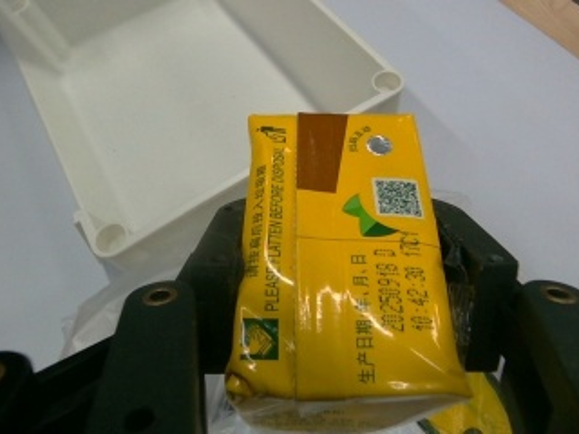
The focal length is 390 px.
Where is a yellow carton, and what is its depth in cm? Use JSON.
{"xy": [342, 366], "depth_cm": 7.0}
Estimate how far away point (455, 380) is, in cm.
6.9
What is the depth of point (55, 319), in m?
0.261
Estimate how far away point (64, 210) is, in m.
0.300
